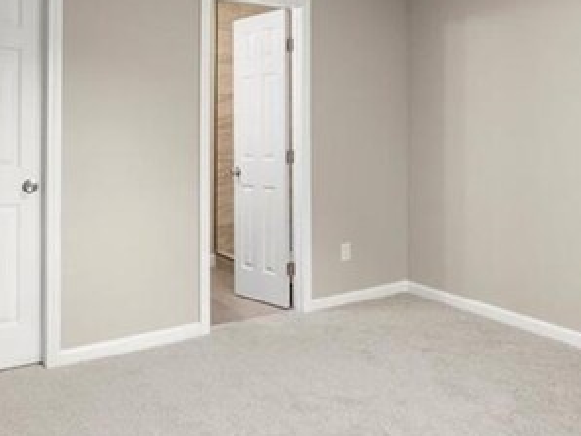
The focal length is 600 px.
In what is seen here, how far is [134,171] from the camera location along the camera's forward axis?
3560mm

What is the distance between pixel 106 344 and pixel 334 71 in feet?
7.21

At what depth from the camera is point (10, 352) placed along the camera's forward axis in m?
3.43

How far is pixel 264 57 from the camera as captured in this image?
4.43m

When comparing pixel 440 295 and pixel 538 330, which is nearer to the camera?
pixel 538 330

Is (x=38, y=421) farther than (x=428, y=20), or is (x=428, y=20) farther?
(x=428, y=20)

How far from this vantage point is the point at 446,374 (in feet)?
9.92

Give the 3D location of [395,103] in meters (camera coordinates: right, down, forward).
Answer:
(0.80, -0.87, 4.45)

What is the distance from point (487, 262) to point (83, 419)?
8.03 feet

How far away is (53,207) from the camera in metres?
3.36

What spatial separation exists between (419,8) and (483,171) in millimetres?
1379

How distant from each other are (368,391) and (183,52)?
85.0 inches

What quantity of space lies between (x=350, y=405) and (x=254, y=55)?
2.76 metres

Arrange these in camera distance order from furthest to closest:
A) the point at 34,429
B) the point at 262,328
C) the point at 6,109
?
the point at 262,328
the point at 6,109
the point at 34,429

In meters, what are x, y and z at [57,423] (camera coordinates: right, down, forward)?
(-0.92, 0.82, 2.79)

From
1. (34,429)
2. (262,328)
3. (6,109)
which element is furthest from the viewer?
(262,328)

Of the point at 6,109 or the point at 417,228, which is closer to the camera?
the point at 6,109

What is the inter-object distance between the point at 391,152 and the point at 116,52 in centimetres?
204

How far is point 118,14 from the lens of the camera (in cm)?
341

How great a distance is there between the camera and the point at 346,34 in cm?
418

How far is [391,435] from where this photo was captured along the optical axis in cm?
246

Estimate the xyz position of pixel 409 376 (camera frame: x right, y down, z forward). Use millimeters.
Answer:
(599, 770, 3036)

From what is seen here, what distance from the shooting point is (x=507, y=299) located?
3763 millimetres
